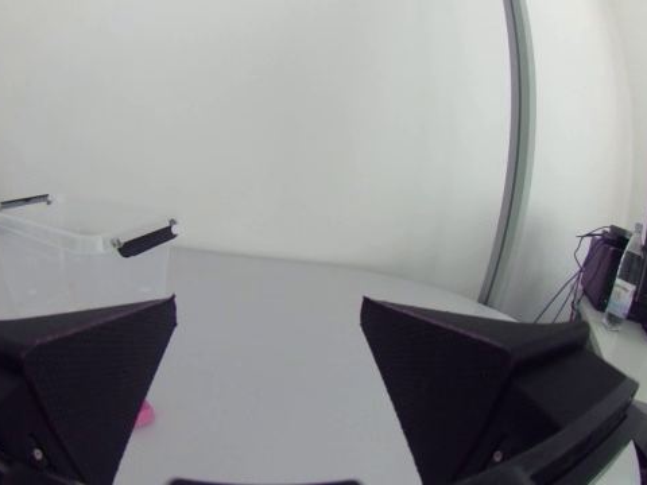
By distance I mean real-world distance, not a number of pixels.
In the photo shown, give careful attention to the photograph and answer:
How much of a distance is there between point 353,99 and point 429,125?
0.226 m

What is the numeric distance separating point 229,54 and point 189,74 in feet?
0.386

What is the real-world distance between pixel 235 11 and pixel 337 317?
0.780 m

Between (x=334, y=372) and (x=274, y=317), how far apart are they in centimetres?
16.1

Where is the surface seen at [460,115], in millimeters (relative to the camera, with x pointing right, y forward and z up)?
(413, 780, 358)

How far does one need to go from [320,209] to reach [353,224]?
10.0 cm

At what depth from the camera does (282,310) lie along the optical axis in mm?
533

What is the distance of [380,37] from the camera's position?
2.258 ft

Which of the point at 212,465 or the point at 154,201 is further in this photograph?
the point at 154,201

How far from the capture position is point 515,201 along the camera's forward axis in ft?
2.026

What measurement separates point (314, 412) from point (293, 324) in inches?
7.84

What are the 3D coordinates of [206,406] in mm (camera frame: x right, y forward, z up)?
(-118, 281, -180)

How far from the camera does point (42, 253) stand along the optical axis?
23.8 cm

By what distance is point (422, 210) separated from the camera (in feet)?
2.758

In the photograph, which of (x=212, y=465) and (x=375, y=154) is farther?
(x=375, y=154)

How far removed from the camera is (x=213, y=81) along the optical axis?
662mm

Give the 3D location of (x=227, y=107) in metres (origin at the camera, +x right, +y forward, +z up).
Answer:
(-0.233, 0.687, 0.340)

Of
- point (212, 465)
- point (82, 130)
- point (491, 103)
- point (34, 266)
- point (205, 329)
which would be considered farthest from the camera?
point (491, 103)

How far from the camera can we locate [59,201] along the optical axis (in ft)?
1.270

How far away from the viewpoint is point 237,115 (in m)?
0.697

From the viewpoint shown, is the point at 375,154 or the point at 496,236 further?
the point at 375,154

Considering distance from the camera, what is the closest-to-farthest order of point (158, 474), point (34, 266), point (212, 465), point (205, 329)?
point (158, 474), point (212, 465), point (34, 266), point (205, 329)

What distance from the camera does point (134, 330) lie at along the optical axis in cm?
6.6
